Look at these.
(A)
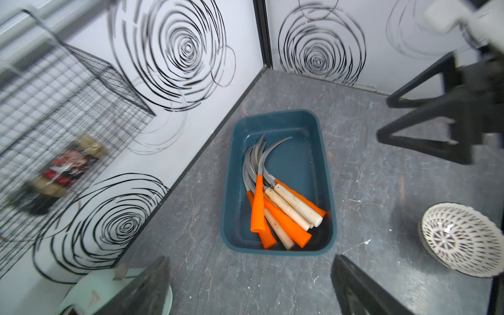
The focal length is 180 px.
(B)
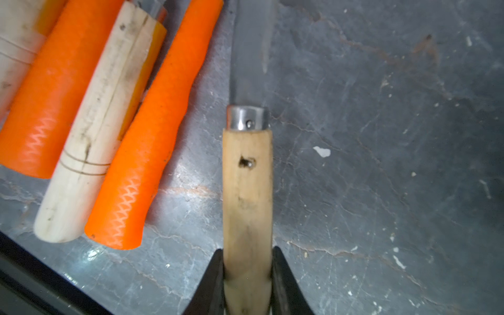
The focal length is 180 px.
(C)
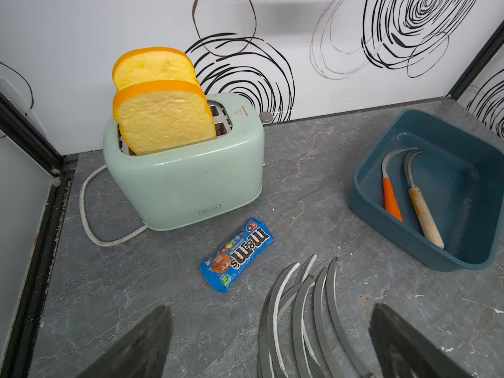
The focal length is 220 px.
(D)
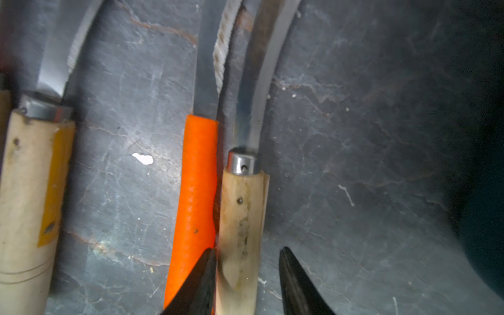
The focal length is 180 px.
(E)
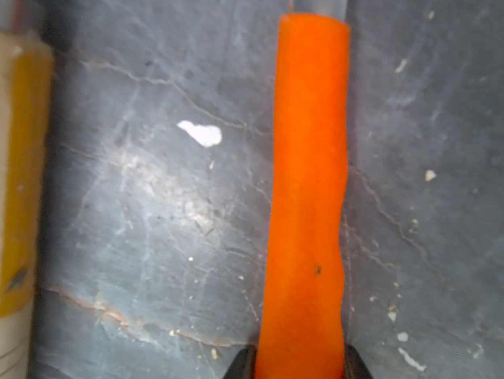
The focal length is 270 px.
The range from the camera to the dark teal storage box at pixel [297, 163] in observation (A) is 50 cm.
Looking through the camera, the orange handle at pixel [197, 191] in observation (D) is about 9 cm away.
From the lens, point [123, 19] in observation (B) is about 8 cm away.
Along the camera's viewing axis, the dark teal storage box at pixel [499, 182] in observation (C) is 40 cm out.
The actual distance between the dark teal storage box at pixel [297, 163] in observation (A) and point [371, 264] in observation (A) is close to 26 cm.
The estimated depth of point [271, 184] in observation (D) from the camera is 10 cm.
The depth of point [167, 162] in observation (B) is 11 cm.
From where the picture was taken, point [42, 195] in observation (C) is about 49 cm away.
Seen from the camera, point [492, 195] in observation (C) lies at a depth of 40 cm.
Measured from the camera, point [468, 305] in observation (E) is 8 cm away.
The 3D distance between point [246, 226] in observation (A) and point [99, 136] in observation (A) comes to 40 cm.
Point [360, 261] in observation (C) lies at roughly 38 cm from the camera.
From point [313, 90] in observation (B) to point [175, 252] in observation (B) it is 14 cm.
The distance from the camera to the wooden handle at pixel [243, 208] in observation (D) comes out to 8 cm.
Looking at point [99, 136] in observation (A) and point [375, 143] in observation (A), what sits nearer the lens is point [99, 136] in observation (A).
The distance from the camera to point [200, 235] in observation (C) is 40 cm.
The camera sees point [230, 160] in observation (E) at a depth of 8 cm.
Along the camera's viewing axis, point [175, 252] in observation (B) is 13 cm out.
